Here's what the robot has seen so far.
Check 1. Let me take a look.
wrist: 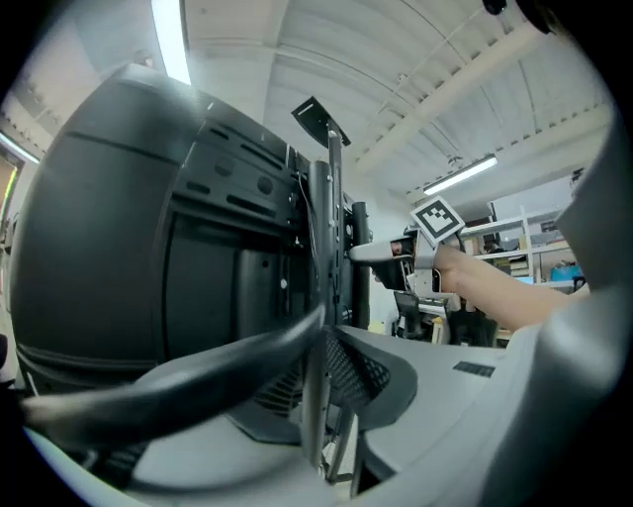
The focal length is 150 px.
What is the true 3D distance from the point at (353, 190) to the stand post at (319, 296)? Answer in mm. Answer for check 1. 2312 millimeters
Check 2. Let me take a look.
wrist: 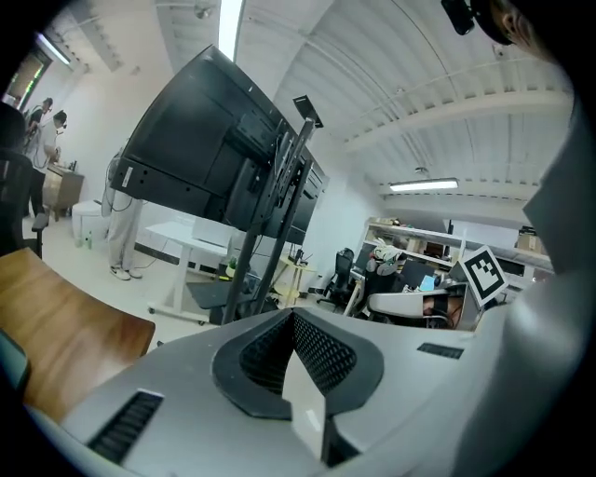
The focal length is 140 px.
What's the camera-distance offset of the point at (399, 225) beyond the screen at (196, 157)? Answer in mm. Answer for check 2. 2297 millimeters
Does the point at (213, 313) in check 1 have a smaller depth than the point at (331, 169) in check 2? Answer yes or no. yes
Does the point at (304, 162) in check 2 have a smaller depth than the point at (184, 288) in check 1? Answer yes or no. no
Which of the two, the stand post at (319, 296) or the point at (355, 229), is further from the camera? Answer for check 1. the point at (355, 229)
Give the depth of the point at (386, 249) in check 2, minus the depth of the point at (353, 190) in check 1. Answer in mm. -934 millimeters
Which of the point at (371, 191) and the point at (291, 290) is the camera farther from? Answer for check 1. the point at (371, 191)
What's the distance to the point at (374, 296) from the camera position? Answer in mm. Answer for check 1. 2140 millimeters
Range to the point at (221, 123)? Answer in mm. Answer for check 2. 428 millimeters
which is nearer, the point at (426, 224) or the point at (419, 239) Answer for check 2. the point at (419, 239)
